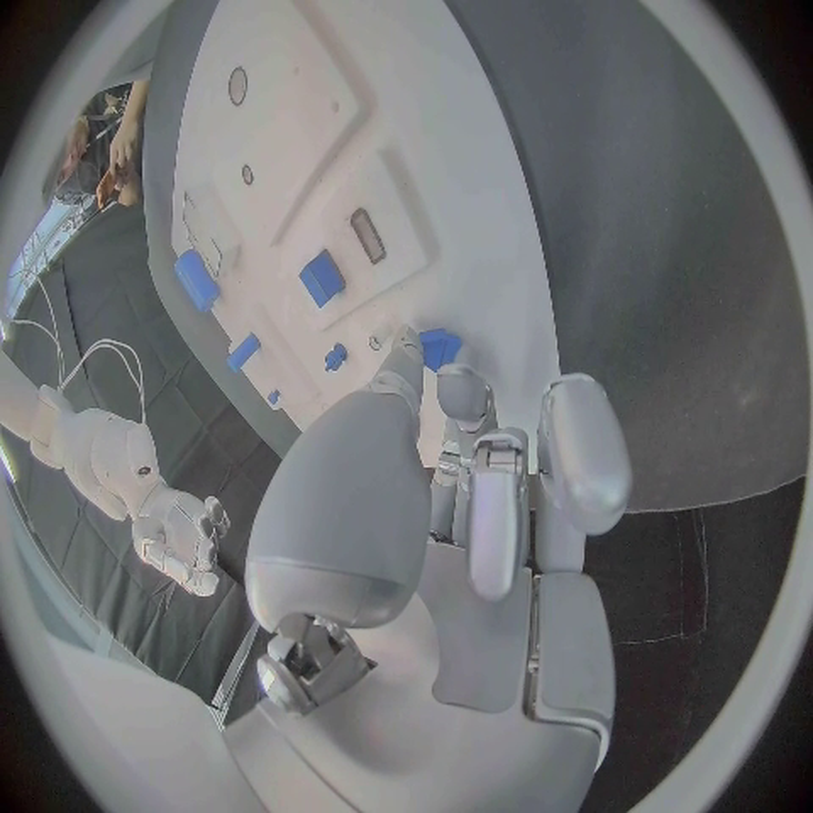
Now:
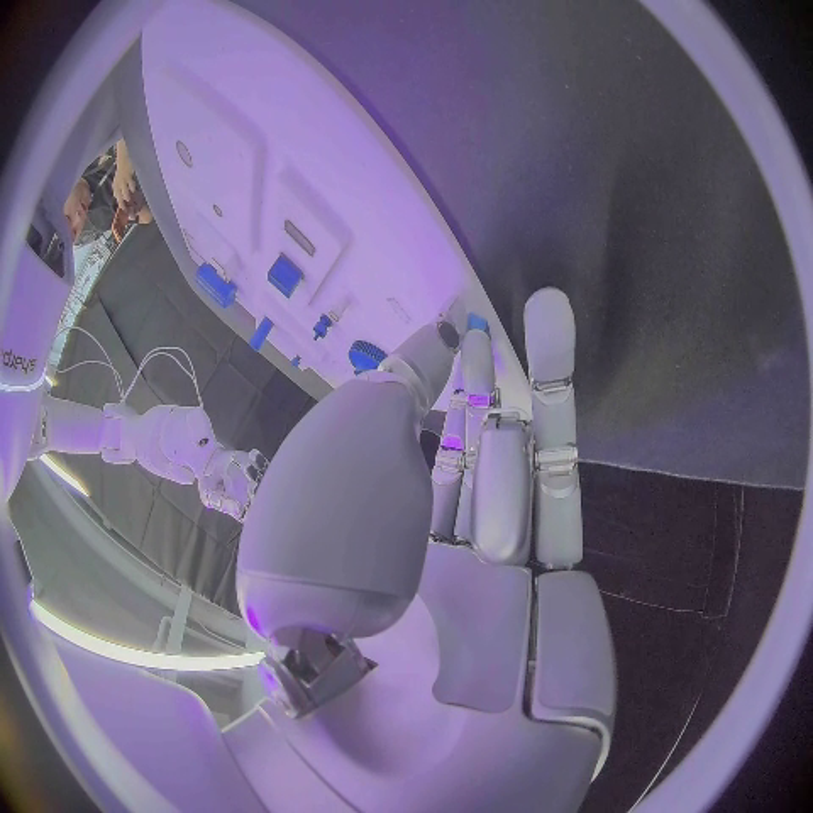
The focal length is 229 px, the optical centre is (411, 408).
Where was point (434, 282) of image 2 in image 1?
[513, 330]
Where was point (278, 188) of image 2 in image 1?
[368, 166]
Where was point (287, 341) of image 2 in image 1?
[271, 370]
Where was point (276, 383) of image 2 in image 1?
[225, 423]
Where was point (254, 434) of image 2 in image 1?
[191, 479]
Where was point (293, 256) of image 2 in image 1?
[342, 259]
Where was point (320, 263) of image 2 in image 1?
[382, 275]
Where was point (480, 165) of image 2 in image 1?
[591, 239]
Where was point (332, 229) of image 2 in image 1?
[421, 239]
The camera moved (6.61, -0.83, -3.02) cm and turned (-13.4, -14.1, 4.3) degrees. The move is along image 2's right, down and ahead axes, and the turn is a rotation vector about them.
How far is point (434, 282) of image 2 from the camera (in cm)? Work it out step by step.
In image 1: (513, 330)
Lens distortion: too large to triangulate
Depth by eye ≈ 11.9 cm
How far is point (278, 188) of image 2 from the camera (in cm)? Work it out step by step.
In image 1: (368, 166)
Lens distortion: too large to triangulate
Depth by eye ≈ 9.5 cm
